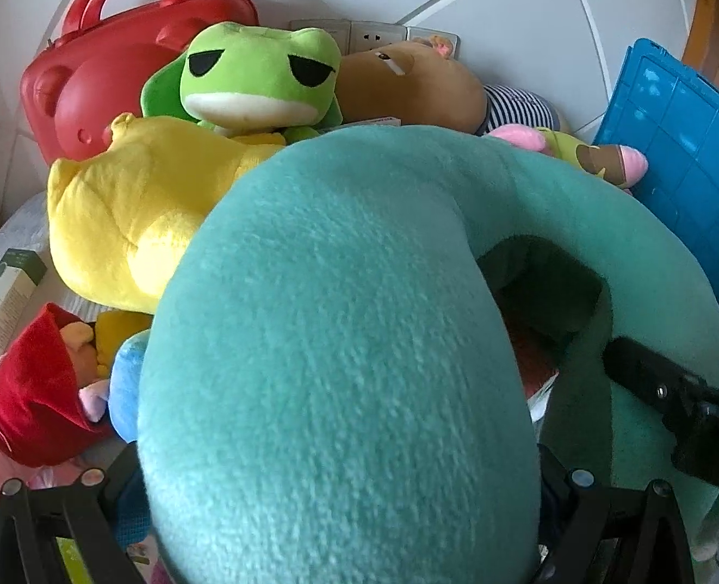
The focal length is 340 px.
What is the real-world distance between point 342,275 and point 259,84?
0.712 ft

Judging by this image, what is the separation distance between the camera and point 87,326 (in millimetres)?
196

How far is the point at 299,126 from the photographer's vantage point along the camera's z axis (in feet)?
0.834

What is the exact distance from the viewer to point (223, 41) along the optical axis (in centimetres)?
19.0

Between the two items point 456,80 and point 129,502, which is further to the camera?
point 456,80

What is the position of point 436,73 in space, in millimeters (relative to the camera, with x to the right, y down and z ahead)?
(98, -266, 339)

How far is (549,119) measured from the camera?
39.9 cm

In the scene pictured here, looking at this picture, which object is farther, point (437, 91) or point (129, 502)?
point (437, 91)

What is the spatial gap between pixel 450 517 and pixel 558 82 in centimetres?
64.9

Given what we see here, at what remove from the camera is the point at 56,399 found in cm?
13.6

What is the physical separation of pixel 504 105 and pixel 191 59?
1.265 ft

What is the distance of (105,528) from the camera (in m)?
0.041

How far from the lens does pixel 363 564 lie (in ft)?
0.134

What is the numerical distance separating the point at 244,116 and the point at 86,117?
0.209m

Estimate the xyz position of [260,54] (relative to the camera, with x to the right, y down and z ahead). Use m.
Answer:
(-0.070, -0.181, 0.199)

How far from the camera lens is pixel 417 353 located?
2.41 inches

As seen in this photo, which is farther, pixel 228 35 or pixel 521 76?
pixel 521 76

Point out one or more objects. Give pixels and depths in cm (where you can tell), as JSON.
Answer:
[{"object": "red-hooded pink doll", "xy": [31, 405]}, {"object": "small green-and-white box", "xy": [6, 302]}, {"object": "red plastic case", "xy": [91, 84], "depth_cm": 21.1}, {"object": "green frog", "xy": [254, 79], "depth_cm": 20.4}, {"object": "brown doll", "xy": [417, 84], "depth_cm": 33.6}, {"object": "yellow toy", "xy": [134, 215]}]
